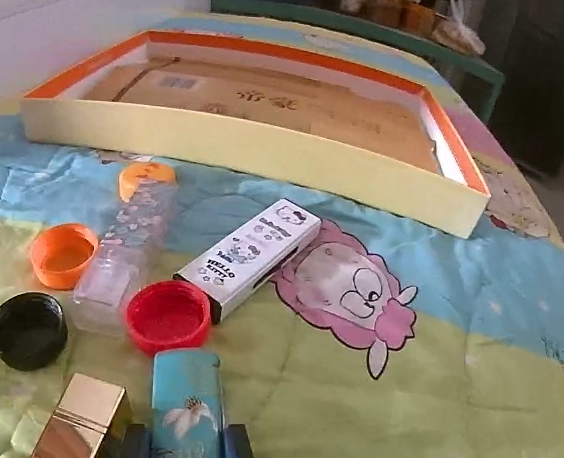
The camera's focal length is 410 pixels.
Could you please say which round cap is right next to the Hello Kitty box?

The red cap is right next to the Hello Kitty box.

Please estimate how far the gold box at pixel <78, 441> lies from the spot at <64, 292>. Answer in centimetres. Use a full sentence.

Between the gold box at pixel <78, 441> and the spot at <64, 292>, the distance is 7.5cm.

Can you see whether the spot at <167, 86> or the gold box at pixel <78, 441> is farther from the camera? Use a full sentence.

As for the spot at <167, 86> and the gold box at pixel <78, 441>, the farther away is the spot at <167, 86>.

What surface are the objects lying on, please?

A colourful cartoon-patterned quilt

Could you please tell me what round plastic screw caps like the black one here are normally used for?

They are normally used to close bottles or jars.

